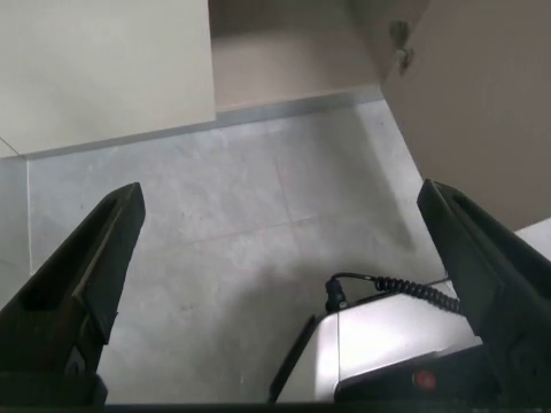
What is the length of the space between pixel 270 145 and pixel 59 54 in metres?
0.486

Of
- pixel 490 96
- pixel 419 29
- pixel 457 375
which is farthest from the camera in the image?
pixel 419 29

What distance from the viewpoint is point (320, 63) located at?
834 millimetres

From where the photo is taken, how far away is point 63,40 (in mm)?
503

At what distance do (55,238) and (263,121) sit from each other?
0.533 metres

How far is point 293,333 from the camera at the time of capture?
0.749 m

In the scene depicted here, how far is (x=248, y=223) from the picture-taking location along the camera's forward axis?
2.725 ft

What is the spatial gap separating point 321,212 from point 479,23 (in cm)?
44.9

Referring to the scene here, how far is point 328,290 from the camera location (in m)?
0.591

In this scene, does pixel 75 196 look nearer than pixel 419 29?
No

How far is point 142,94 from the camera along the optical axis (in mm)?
644

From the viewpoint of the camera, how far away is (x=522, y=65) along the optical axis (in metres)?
0.545

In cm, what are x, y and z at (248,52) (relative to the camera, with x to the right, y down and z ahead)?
(-6.0, -33.6, 81.9)

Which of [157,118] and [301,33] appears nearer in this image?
[157,118]

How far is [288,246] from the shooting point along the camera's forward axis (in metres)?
0.820

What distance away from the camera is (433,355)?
527 millimetres

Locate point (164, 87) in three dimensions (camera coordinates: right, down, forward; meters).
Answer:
(-0.193, -0.206, 0.645)

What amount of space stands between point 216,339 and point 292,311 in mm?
161

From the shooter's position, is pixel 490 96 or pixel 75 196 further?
pixel 75 196

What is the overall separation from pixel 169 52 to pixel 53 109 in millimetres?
226

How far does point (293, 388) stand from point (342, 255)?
1.199ft

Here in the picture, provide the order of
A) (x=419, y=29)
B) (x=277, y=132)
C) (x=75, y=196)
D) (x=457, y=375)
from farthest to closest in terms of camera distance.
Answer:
(x=277, y=132) → (x=75, y=196) → (x=419, y=29) → (x=457, y=375)

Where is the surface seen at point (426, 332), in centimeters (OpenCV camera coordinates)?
(21.0, 17.6, 53.3)
